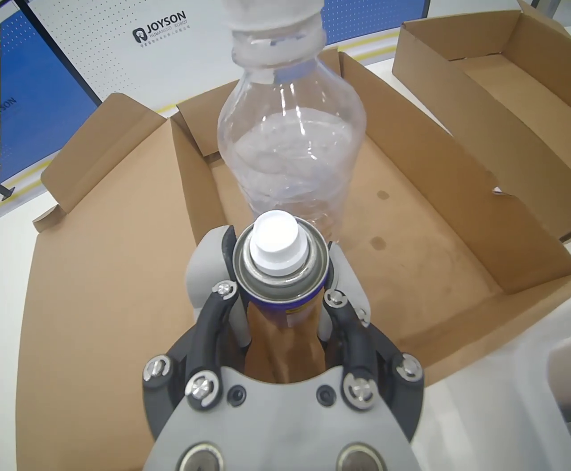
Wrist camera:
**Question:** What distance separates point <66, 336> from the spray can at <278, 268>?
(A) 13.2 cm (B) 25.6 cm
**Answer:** B

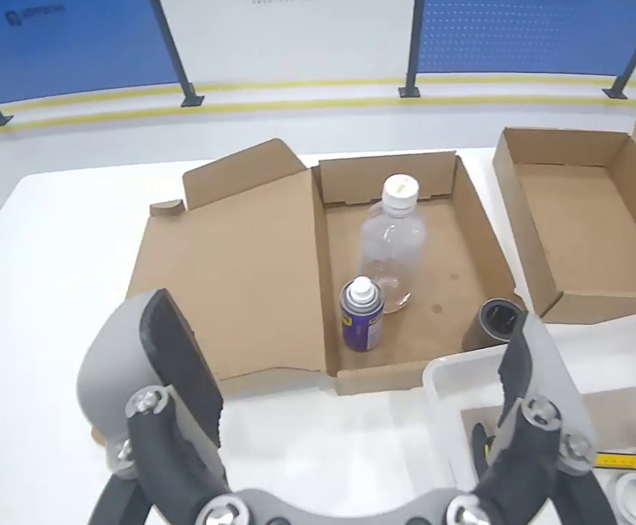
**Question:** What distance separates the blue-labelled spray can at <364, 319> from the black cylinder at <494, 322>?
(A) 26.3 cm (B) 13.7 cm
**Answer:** B

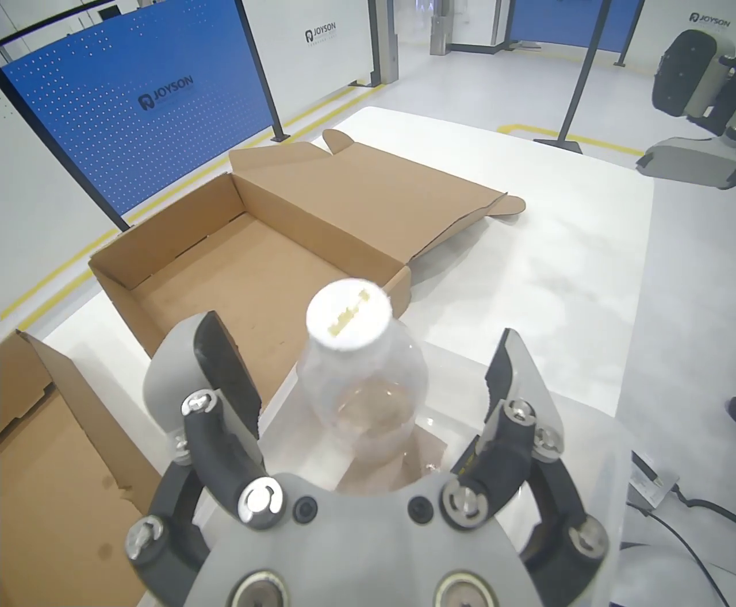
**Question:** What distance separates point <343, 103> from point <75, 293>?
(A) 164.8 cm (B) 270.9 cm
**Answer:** B

